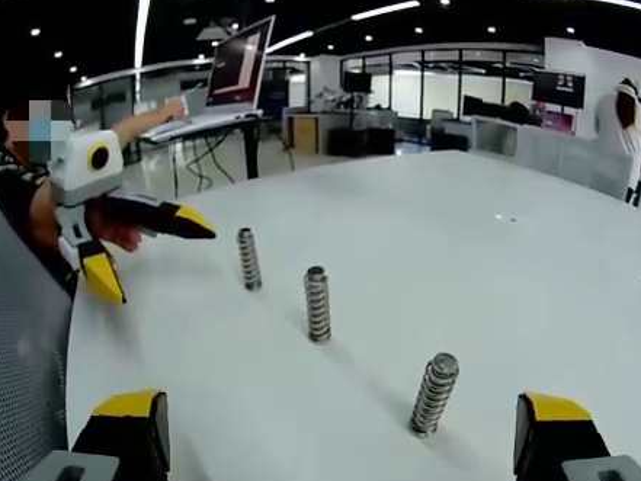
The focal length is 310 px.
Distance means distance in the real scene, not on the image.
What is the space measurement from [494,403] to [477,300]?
11.9cm

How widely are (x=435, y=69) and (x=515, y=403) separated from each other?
5.872m

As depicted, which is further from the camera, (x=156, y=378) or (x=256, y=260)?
(x=256, y=260)

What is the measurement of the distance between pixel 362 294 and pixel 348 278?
0.032 m

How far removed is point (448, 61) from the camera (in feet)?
14.538

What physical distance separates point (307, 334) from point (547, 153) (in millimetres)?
1100

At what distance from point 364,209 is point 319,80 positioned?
5765 mm

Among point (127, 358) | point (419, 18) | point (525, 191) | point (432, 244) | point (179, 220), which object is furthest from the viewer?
point (419, 18)

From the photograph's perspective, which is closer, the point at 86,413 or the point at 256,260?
the point at 86,413

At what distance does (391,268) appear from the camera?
1.029 ft

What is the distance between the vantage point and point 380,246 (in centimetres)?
36.2

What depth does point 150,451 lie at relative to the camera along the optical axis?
6.3cm

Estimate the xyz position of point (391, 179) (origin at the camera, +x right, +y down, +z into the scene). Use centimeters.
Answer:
(15.7, -13.7, 66.2)

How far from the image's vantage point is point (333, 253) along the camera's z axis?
0.351m

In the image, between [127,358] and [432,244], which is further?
[432,244]

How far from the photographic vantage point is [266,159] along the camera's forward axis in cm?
401.0

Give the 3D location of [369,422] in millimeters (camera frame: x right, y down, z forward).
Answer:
(28, 104, 153)

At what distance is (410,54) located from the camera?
4.871 m

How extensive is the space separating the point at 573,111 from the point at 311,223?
3.703 metres

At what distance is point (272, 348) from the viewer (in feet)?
0.703

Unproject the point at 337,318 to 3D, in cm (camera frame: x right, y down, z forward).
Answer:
(1.4, 6.3, 24.2)

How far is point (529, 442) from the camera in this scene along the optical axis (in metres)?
0.061

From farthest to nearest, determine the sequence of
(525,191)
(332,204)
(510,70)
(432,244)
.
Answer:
(510,70)
(525,191)
(332,204)
(432,244)
